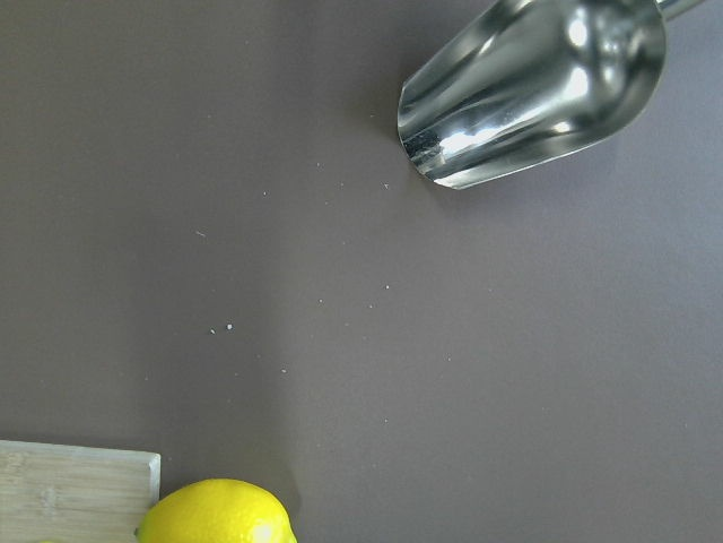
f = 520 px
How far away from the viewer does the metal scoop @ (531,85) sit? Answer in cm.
29.7 centimetres
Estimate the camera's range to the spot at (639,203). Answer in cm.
33.2 centimetres
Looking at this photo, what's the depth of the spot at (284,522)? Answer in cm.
31.4 centimetres
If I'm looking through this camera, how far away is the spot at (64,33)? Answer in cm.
31.4 centimetres
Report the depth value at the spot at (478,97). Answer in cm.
30.0 centimetres
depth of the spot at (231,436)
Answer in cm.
33.9 centimetres
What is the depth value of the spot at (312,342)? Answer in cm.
33.5 centimetres
